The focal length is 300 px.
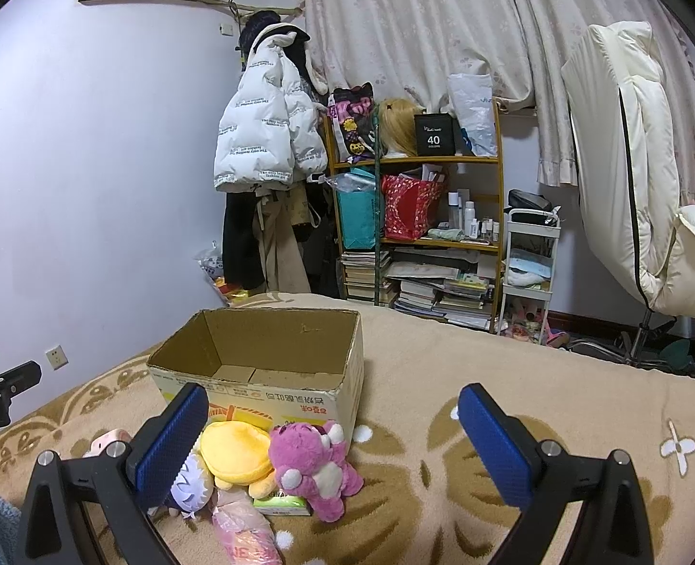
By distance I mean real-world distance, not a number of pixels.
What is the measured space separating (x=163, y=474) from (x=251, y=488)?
0.207 meters

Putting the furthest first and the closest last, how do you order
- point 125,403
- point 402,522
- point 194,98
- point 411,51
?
point 194,98 → point 411,51 → point 125,403 → point 402,522

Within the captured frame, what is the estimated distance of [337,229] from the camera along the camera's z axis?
1.258 m

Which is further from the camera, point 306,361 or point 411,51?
point 411,51

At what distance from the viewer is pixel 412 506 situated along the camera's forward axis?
0.225 m

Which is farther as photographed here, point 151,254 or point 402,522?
point 151,254

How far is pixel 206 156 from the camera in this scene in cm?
126.8

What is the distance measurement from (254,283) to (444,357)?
40.91 inches

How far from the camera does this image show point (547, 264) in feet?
3.122

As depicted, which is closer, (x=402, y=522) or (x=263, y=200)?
(x=402, y=522)

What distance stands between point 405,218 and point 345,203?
242mm

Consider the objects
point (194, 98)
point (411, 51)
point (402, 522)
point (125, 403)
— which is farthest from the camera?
point (194, 98)

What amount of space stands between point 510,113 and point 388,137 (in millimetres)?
542

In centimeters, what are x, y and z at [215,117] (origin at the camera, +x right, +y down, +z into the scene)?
(-67.1, -87.5, 126.1)

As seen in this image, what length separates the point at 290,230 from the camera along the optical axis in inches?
50.65

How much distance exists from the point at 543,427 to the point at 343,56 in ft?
5.137

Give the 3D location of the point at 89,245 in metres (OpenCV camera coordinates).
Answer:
(-1.065, -0.174, 0.876)

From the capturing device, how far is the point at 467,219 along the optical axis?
1.086m

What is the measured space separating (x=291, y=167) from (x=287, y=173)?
0.032 meters

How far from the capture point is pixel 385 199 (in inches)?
44.14

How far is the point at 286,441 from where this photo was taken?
207 millimetres

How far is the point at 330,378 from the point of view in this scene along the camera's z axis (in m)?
0.409

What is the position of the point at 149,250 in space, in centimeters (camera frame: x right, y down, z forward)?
(-88.6, -15.9, 111.7)
